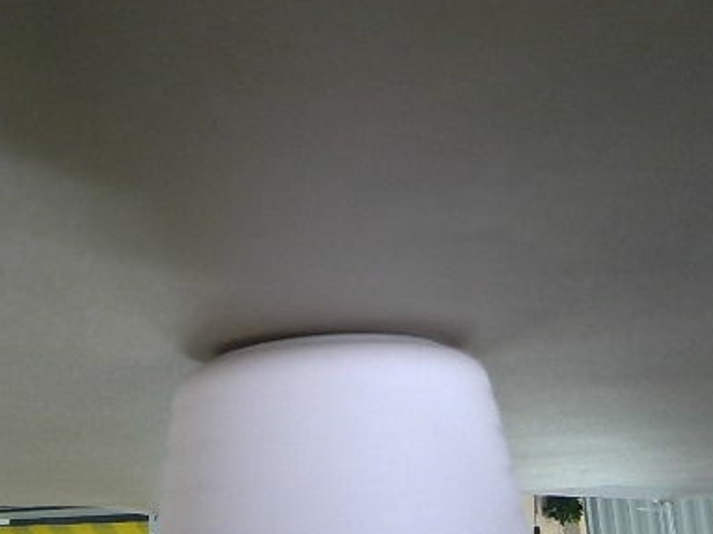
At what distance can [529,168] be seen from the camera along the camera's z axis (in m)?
0.080

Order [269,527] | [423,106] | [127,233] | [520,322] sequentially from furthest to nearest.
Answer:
[520,322] > [269,527] > [127,233] > [423,106]

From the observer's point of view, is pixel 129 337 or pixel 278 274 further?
pixel 129 337

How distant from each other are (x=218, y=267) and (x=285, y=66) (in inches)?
1.92

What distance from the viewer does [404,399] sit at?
127mm

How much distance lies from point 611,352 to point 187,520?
0.293 feet

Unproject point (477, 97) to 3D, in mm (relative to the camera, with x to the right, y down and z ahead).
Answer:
(9, -13, 67)

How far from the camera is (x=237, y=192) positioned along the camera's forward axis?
83mm

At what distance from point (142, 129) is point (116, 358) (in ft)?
0.317

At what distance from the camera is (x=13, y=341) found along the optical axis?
0.465ft

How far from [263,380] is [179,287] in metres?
0.023

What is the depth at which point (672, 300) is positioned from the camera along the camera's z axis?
131 millimetres

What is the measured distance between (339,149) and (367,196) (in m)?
0.012

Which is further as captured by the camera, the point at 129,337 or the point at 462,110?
the point at 129,337

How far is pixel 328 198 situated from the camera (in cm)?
8.5

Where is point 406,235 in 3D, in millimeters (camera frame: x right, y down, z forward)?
(6, -4, 98)

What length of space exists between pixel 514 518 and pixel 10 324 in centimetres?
8.1

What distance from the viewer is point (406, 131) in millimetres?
72

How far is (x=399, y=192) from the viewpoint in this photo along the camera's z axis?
85mm

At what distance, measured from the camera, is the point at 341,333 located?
0.144 meters

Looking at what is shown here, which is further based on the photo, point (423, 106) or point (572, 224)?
point (572, 224)

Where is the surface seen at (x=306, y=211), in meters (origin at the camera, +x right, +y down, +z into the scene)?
(-0.005, -0.006, 0.089)

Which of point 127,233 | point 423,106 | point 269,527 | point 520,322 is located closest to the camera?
point 423,106
